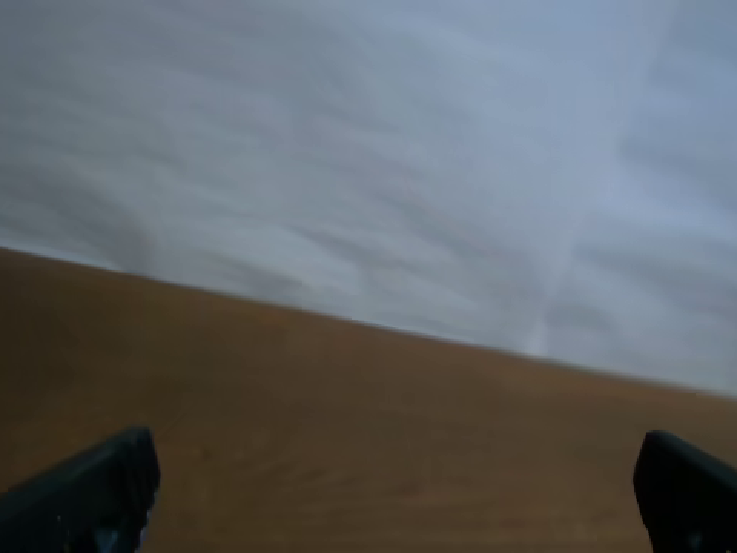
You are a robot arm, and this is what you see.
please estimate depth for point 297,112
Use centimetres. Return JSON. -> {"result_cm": 57.6}
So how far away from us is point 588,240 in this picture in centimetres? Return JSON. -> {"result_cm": 62.2}
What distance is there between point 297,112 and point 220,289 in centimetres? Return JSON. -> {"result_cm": 25.5}
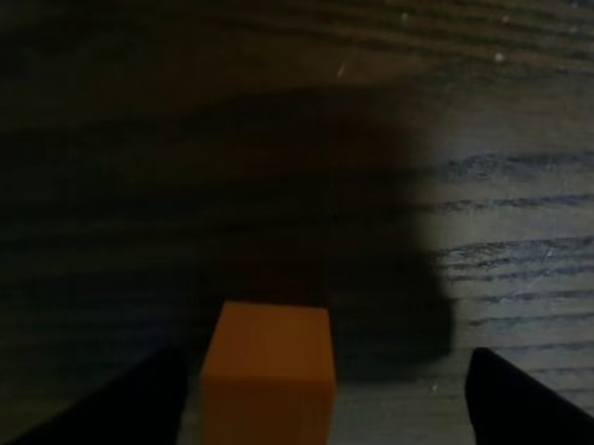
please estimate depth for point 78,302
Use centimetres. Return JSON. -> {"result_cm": 9.9}
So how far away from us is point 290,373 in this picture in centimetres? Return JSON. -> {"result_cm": 7.3}
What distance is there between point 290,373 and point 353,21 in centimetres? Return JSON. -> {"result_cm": 6.9}
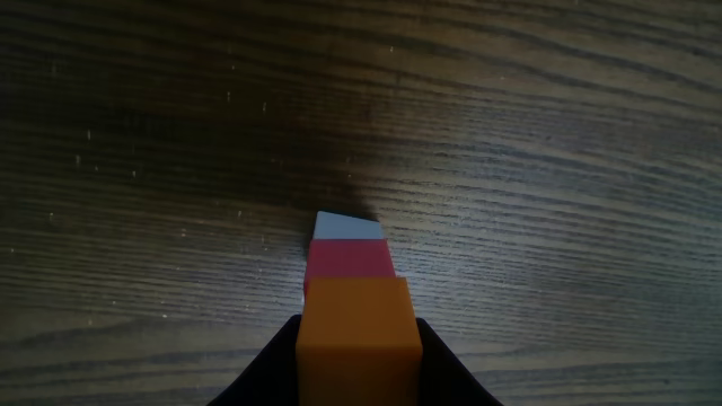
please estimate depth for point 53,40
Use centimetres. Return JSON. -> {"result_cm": 12.3}
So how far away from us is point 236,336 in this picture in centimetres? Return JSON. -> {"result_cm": 16.4}
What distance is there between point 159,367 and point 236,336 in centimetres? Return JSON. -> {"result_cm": 4.1}
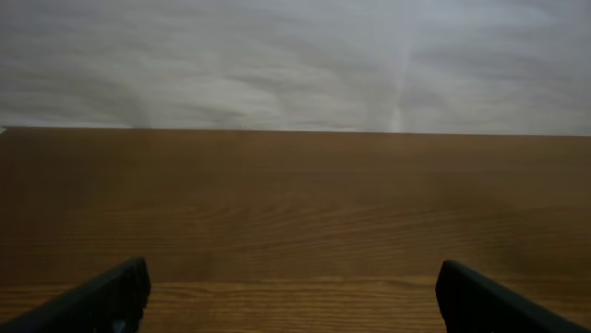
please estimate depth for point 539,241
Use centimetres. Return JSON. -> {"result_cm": 36.9}
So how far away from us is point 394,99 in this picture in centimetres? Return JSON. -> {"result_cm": 62.7}
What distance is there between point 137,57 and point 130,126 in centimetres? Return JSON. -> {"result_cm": 14.5}
